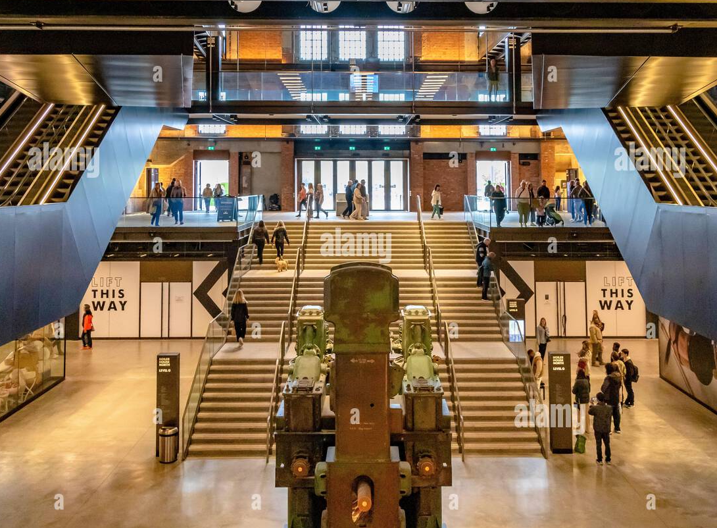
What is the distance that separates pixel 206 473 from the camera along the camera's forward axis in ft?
34.6

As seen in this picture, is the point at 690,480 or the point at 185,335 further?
the point at 185,335

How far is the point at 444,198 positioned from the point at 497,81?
446 inches

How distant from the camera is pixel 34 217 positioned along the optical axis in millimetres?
10026

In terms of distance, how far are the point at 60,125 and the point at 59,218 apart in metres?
4.76

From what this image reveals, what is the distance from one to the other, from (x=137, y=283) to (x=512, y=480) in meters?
15.6

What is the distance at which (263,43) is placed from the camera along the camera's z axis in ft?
98.2

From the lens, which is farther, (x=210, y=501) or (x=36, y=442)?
(x=36, y=442)

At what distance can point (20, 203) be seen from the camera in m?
11.6

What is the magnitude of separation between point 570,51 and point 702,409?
9498mm

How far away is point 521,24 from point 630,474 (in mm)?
7876

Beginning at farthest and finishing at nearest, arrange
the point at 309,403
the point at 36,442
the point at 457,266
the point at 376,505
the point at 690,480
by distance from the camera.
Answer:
the point at 457,266, the point at 36,442, the point at 690,480, the point at 309,403, the point at 376,505

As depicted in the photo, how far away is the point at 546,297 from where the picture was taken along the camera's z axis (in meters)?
21.5

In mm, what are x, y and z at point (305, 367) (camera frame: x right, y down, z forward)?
(-490, 952, 5632)

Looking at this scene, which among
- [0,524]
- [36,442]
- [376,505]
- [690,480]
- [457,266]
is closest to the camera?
[376,505]

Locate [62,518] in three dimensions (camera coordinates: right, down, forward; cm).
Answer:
(-427, 366, 871)

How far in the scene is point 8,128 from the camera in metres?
14.6

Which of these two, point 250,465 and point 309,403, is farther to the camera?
point 250,465

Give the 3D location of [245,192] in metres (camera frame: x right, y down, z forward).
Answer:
(-5.50, -3.45, 29.71)

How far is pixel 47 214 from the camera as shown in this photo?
10.5 meters

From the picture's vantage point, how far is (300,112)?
18.7 meters

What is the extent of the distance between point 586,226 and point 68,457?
15.6 m

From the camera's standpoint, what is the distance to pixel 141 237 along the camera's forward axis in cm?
1954
